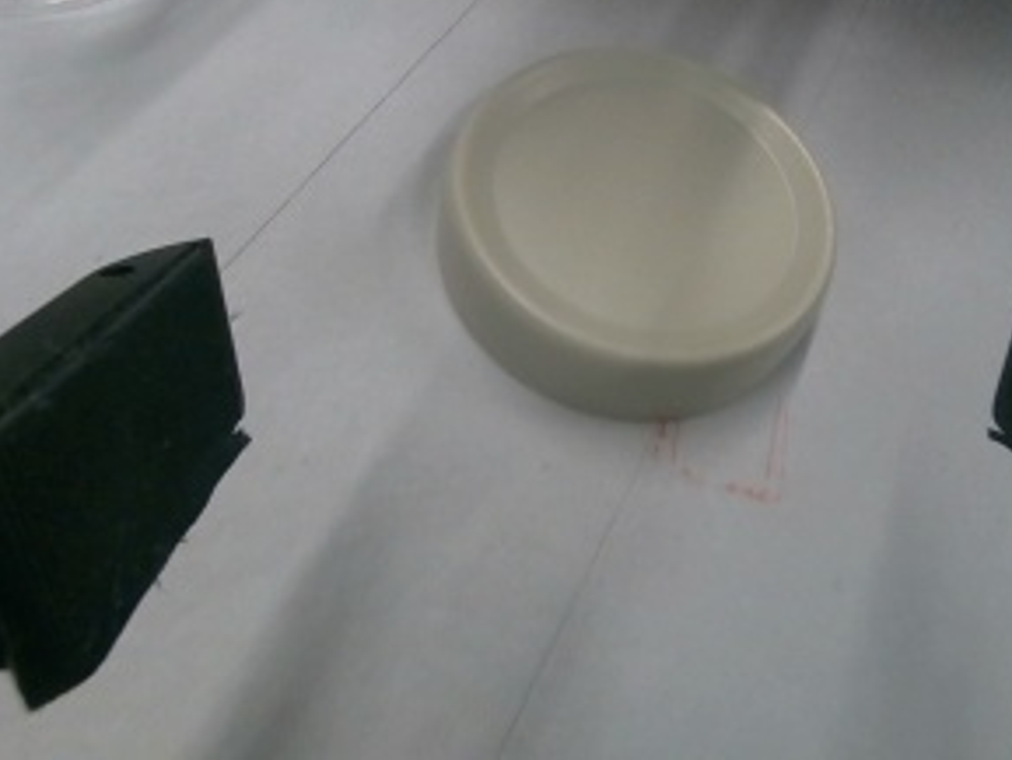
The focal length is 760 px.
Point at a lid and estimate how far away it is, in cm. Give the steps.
Location: (639, 229)
Edge pixels: (441, 208), (833, 264)
Span in the image = sqrt((833 - 441)^2 + (264 - 208)^2) = 396 px
Real span: about 7.9 cm
Depth = focal length * real span / span in the image = 760 * 7.9 / 396 = 15.2 cm
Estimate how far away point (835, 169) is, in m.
0.191
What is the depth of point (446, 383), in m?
0.147
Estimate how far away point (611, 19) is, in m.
0.203
